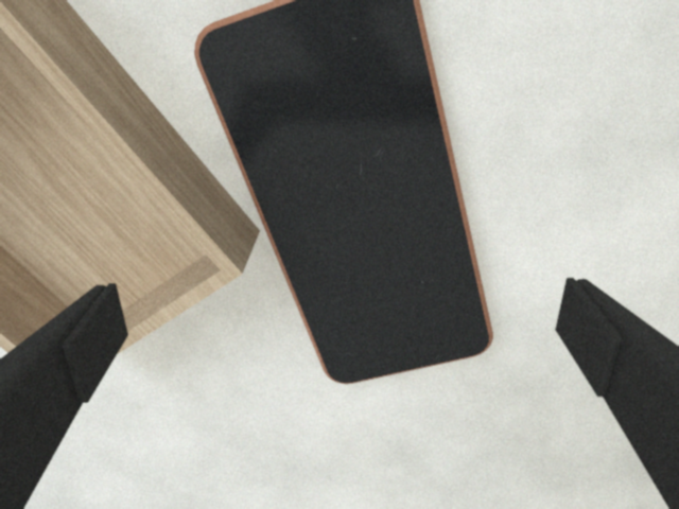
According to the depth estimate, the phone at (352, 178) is 18.5 cm from the camera.
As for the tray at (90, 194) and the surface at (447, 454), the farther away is the surface at (447, 454).
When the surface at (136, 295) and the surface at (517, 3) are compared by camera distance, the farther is the surface at (136, 295).
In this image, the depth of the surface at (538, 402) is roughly 24.0 cm.
